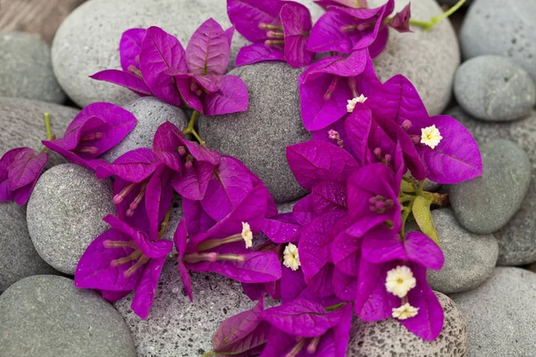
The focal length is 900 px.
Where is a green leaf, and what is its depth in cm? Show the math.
Pixel: (424, 216)
Edge pixels: (418, 195), (438, 244)
Apparent size = sqrt((438 - 418)^2 + (244 - 195)^2) = 53 px
Real size ≈ 3.0 cm
Distance from the camera = focal length * real size / apparent size = 900 * 3.0 / 53 = 50.9 cm
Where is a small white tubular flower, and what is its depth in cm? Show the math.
Pixel: (399, 281)
Edge pixels: (392, 294), (407, 268)
Apparent size = sqrt((407 - 392)^2 + (294 - 268)^2) = 30 px
Real size ≈ 1.6 cm
Distance from the camera = focal length * real size / apparent size = 900 * 1.6 / 30 = 48.0 cm
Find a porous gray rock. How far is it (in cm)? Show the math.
Pixel: (263, 127)
Edge pixels: (261, 62), (275, 200)
Apparent size = sqrt((275 - 261)^2 + (200 - 62)^2) = 139 px
Real size ≈ 8.1 cm
Distance from the camera = focal length * real size / apparent size = 900 * 8.1 / 139 = 52.4 cm
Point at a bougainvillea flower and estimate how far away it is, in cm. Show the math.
Pixel: (417, 123)
Edge pixels: (376, 88), (474, 177)
Apparent size = sqrt((474 - 376)^2 + (177 - 88)^2) = 132 px
Real size ≈ 7.4 cm
Distance from the camera = focal length * real size / apparent size = 900 * 7.4 / 132 = 50.5 cm
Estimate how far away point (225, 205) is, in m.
0.50
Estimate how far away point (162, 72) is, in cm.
52.1
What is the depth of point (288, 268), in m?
0.50
